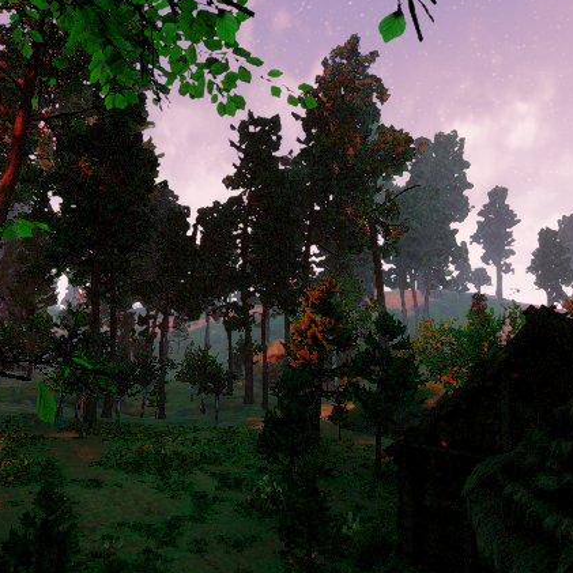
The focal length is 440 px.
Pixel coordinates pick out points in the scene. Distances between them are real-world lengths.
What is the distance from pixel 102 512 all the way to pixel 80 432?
33.1 feet

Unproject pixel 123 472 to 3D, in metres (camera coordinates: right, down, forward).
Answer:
(-8.83, 10.03, 22.29)

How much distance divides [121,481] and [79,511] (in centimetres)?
428

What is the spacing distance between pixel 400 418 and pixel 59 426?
28.2 meters

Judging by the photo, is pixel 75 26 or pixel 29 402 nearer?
pixel 75 26

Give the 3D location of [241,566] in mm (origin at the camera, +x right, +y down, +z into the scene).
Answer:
(-1506, 9012, 13774)

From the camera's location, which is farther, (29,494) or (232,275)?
(232,275)

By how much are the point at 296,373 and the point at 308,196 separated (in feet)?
149

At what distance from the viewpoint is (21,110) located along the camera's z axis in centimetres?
3251

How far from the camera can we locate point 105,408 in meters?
39.5

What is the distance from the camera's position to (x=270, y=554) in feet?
48.8

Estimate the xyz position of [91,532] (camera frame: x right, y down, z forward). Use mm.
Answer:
(-7092, 8950, 14878)

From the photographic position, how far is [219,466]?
2539cm

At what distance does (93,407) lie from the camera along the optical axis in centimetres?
3141

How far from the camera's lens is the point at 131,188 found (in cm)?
3720

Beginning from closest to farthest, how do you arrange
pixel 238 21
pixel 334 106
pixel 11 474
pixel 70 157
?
pixel 238 21, pixel 11 474, pixel 70 157, pixel 334 106

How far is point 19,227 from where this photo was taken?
17.5 ft

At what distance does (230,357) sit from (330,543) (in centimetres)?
4129

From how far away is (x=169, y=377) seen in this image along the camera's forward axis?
69.9 metres

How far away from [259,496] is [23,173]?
3303 cm

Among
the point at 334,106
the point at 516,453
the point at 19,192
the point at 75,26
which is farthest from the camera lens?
the point at 334,106

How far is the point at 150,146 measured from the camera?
77556 millimetres

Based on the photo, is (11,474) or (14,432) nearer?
(11,474)
